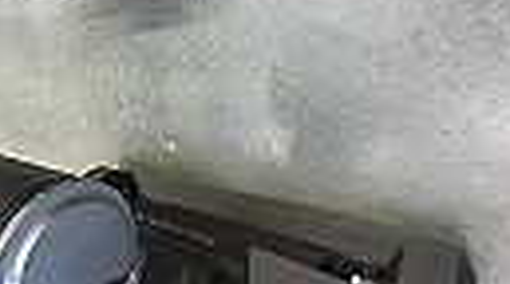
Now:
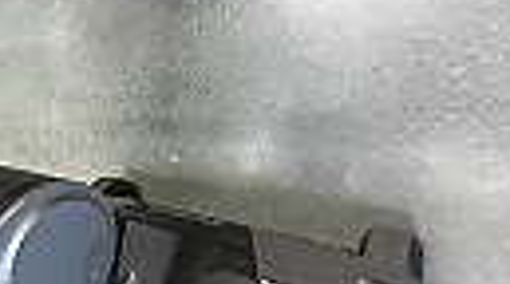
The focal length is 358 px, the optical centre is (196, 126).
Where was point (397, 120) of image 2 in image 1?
[443, 102]
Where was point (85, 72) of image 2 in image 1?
[69, 48]
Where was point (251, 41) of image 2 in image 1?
[250, 3]
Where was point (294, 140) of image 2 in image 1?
[307, 126]
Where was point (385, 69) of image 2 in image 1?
[428, 33]
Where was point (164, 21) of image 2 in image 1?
out of view
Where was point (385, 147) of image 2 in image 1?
[426, 138]
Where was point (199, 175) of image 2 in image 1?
[199, 166]
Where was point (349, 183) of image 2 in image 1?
[378, 181]
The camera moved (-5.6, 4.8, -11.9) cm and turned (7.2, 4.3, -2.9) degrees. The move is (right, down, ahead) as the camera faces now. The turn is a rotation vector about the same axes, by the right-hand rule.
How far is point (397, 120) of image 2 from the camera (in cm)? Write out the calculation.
Match in image 1: (443, 102)
Lens distortion: small
Corrected for the turn = (443, 102) rotated by (-7.2, -4.3, 2.9) degrees = (405, 158)
Shift in y = 158 - 120 = 38 px
Pixels from centre = 158 - 126 = 32 px
Depth = (focal length * move down - pixels from centre * move ahead) / shift = (358 * 4.8 - 32 * (-11.9)) / 38 = (1718.4 - (-380.8)) / 38 = 2099.2 / 38 = 55.2 cm
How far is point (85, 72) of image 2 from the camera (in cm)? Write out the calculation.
Match in image 1: (69, 48)
Lens distortion: small
Corrected for the turn = (69, 48) rotated by (-7.2, -4.3, 2.9) degrees = (44, 86)
Shift in x = 44 - 85 = -41 px
Pixels from centre = 44 - 196 = -152 px
Depth = (focal length * move right - pixels from centre * move ahead) / shift = (358 * (-5.6) - (-152) * (-11.9)) / (-41) = (-2004.8 - 1808.8) / (-41) = -3813.6 / (-41) = 93.0 cm
